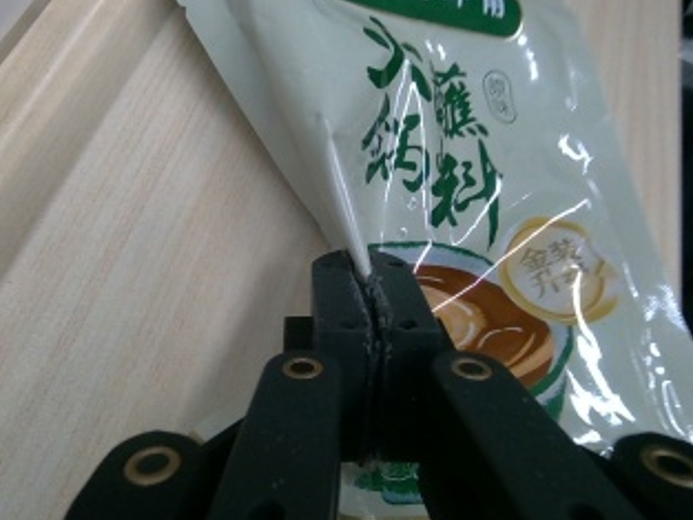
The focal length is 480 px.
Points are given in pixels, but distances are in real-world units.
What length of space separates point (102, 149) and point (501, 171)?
9.7cm

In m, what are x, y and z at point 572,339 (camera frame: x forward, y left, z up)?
(0.102, -0.046, -0.016)

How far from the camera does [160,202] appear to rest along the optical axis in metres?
0.116

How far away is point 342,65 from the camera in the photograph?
0.104m

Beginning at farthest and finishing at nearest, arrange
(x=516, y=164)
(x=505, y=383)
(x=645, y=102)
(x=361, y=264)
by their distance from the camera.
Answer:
(x=645, y=102) → (x=516, y=164) → (x=361, y=264) → (x=505, y=383)

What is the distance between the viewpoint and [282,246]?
120 mm

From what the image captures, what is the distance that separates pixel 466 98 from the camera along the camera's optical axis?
0.383ft

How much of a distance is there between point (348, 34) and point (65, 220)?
7.9 centimetres

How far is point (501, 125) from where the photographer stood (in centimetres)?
11.9

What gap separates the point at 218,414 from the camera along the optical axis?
0.103 meters

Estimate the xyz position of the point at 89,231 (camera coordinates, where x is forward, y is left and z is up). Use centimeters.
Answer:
(11.0, 6.1, 0.7)

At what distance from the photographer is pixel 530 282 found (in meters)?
0.103

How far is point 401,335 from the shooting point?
0.075m

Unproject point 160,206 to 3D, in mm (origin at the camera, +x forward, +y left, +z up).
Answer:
(116, 46, 13)

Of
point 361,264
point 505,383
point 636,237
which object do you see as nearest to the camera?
point 505,383

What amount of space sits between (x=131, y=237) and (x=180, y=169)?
0.071 ft

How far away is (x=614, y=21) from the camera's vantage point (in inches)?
6.89

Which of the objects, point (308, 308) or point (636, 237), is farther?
point (636, 237)

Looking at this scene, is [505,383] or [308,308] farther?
[308,308]

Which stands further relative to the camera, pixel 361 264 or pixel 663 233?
pixel 663 233

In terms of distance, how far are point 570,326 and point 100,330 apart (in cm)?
10.1

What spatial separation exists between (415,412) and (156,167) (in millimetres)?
87

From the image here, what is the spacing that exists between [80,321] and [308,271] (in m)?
0.053
